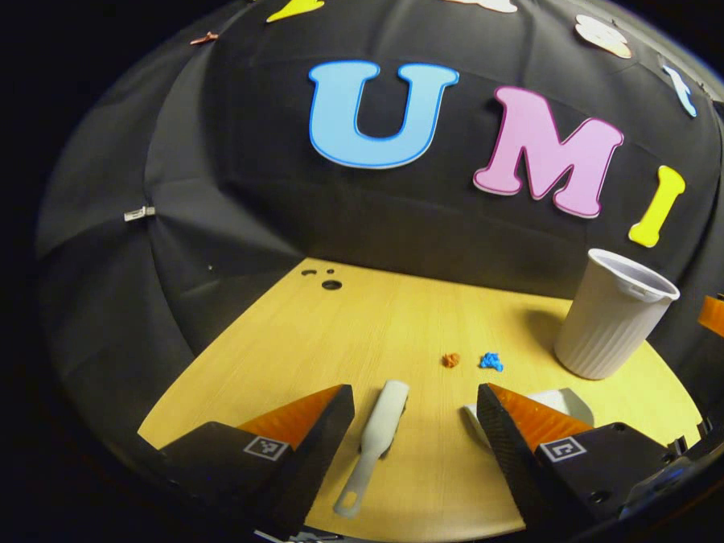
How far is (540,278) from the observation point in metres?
0.596

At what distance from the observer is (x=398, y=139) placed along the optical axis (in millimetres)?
475

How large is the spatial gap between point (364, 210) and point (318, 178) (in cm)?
14.8

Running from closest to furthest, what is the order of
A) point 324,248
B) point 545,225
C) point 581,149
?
point 581,149, point 545,225, point 324,248

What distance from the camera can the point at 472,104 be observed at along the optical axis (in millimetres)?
393

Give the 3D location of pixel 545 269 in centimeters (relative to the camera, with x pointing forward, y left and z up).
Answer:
(57.2, -49.4, 0.9)

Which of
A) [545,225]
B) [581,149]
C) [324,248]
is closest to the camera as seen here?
[581,149]

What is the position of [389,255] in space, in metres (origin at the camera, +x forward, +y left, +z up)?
(0.685, -0.074, 0.049)

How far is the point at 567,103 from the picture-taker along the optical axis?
302mm

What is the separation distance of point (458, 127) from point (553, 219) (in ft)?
1.119

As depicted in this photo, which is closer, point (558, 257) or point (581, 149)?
point (581, 149)

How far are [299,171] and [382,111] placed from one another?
0.259 meters

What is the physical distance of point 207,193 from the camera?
62.1 cm

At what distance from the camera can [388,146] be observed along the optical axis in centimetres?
49.0

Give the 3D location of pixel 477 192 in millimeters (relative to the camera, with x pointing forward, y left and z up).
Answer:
(519, -257, 208)

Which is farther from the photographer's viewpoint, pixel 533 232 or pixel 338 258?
pixel 338 258

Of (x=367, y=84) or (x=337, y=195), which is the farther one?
(x=337, y=195)

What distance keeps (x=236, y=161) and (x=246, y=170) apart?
47 mm

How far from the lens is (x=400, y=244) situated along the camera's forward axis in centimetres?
65.6

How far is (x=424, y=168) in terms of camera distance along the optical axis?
52.0 centimetres

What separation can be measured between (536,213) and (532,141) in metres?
0.201

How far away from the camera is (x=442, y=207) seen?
22.44 inches

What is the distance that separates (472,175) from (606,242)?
441 mm
